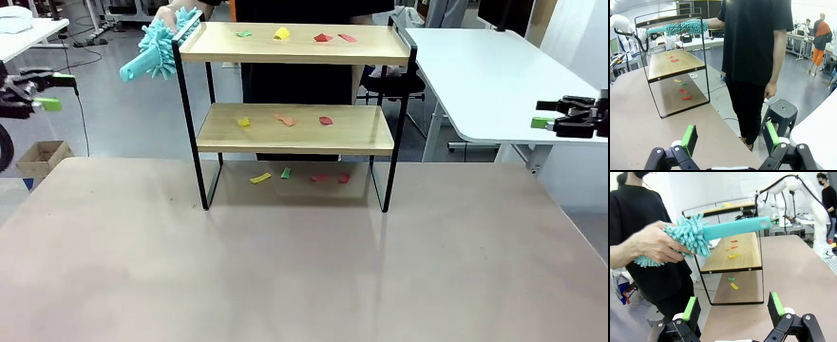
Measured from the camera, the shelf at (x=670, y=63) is 48 cm away.
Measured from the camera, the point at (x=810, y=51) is 347 cm away.
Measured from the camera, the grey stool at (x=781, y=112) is 106 cm away.
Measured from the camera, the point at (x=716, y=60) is 369 cm away.
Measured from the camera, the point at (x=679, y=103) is 52 cm away.
